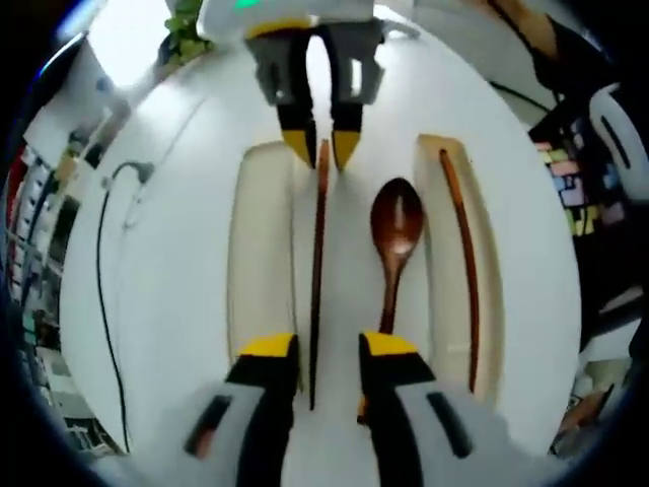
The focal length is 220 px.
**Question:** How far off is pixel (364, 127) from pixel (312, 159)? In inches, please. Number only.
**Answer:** 3.1

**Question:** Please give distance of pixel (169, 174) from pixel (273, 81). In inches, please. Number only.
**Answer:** 8.5

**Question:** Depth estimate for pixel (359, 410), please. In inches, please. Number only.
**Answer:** 4.2

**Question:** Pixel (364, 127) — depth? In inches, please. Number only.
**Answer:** 7.8

